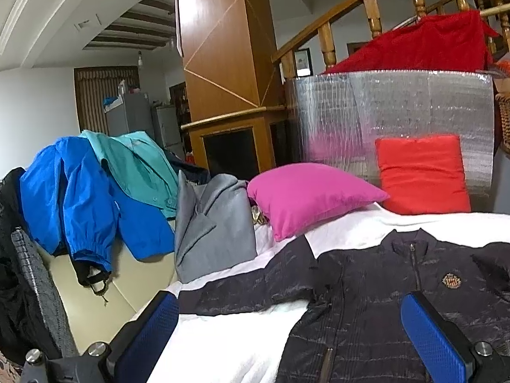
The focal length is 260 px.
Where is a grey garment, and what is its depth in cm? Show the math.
Pixel: (215, 233)
Endpoints: (175, 226), (252, 225)
Span in pixels = sqrt((252 - 175)^2 + (226 - 225)^2) = 77 px
True span: about 25.3 cm
Depth = focal length * true span / span in pixels = 260 * 25.3 / 77 = 85.4 cm
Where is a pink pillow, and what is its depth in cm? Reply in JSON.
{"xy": [296, 195], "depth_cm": 77.5}
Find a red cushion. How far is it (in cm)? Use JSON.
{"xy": [421, 172], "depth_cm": 99.9}
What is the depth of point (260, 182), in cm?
88.6
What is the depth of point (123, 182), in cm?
69.3
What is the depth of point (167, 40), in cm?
365.3
